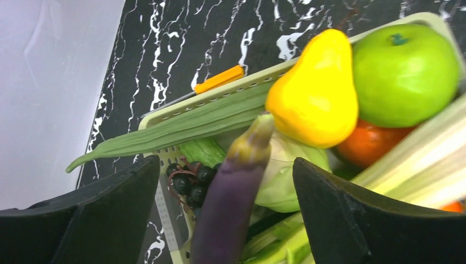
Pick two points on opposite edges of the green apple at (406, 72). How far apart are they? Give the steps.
Real size ≈ 7.7 cm
Edge pixels: (401, 25), (412, 125)
Apparent size = √((412 - 401)² + (125 - 25)²) = 101 px
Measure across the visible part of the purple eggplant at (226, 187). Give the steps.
Real size ≈ 3.6 cm
Edge pixels: (211, 183), (255, 195)
Apparent size = √((255 - 211)² + (195 - 183)²) = 46 px
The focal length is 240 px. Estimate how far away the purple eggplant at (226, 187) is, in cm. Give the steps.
Depth = focal length × real size / apparent size = 240 × 3.6 / 46 = 18.8 cm
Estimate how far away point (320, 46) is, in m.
0.174
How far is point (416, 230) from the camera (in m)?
0.052
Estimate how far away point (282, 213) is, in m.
0.253
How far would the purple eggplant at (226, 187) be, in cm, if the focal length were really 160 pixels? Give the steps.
Depth = focal length × real size / apparent size = 160 × 3.6 / 46 = 12.5 cm
